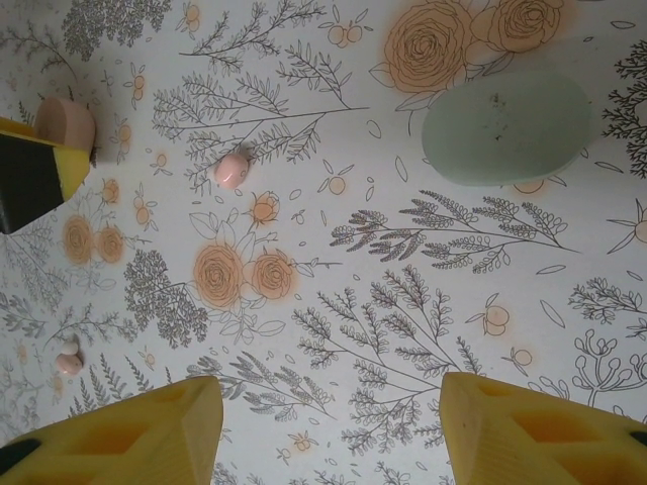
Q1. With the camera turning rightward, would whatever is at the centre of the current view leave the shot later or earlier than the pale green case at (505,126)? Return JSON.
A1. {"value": "earlier"}

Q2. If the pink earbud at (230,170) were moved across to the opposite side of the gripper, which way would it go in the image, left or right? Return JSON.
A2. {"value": "right"}

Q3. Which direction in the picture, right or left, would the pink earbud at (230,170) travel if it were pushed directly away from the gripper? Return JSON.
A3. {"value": "left"}

